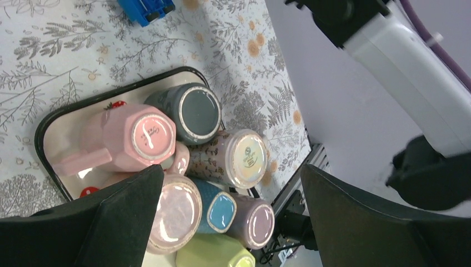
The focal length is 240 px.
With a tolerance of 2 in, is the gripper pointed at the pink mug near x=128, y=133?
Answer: No.
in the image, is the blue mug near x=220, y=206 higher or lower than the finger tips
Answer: The blue mug near x=220, y=206 is lower in the image.
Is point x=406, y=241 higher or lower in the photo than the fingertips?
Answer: Point x=406, y=241 is lower in the photo.
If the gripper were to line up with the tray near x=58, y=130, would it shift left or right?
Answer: For the tray near x=58, y=130, it's left.
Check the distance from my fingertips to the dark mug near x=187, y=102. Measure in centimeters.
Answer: Close to 18.1 cm.
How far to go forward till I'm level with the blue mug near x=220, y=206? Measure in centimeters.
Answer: Close to 5.2 cm.
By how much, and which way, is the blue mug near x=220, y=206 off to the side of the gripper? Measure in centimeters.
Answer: My estimate is 2.0 cm to the left.
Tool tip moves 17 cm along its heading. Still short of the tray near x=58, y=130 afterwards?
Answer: No.
